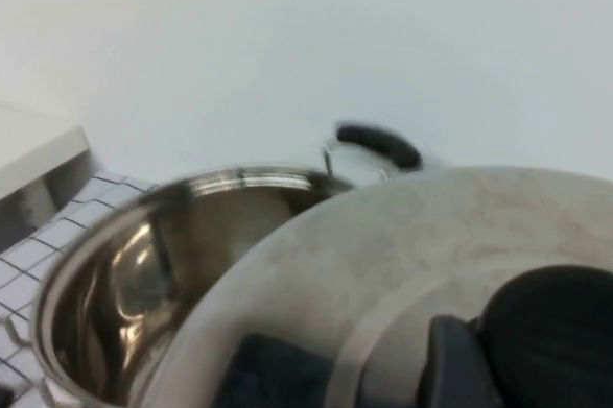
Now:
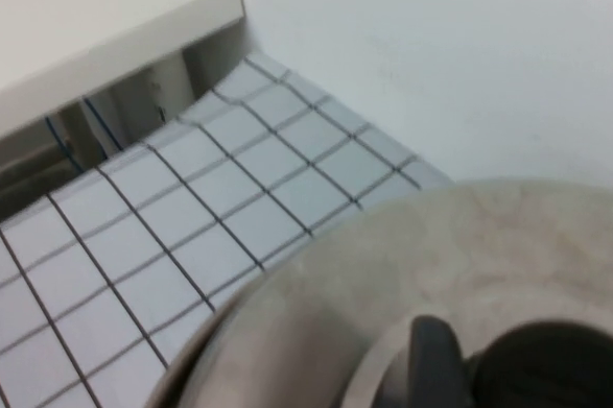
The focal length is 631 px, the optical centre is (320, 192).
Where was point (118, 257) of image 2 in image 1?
[16, 300]
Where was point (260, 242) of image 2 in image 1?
hidden
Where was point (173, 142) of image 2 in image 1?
[47, 230]
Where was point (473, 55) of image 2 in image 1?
[227, 126]
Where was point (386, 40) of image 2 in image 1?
[180, 133]
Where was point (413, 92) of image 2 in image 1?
[204, 161]
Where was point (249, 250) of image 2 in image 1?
hidden
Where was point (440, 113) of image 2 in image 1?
[222, 169]
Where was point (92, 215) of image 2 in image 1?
out of view
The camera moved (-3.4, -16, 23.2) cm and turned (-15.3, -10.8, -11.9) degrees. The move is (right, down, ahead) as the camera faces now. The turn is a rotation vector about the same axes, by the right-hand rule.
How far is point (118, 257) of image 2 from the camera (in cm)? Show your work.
In image 1: (16, 300)
Lens distortion: small
Corrected for the turn = (16, 300) rotated by (15.3, 10.8, 11.9) degrees = (154, 81)
Parallax in y = 81 − 257 = -176 px
Pixels from centre = 81 − 192 = -111 px
Depth = (focal length × move down − pixels from centre × move ahead) / parallax = (631 × (-16) − (-111) × 23.2) / (-176) = (-10096 − (-2575.2)) / (-176) = -7520.8 / (-176) = 42.7 cm
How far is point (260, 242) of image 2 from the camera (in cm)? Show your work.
In image 1: hidden, so can't triangulate
Depth ≈ 42.7 cm
